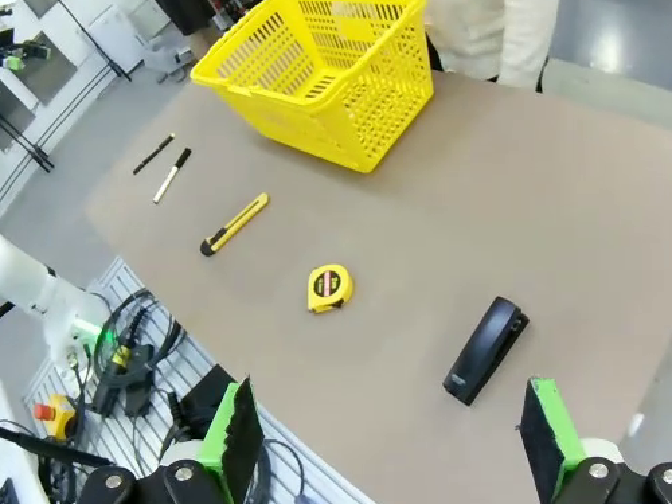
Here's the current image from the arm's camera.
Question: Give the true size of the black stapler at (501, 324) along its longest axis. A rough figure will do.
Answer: I'd guess 4 inches.

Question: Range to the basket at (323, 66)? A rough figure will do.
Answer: Depth: 36 inches.

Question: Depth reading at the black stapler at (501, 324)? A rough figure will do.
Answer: Roughly 19 inches from the viewpoint.

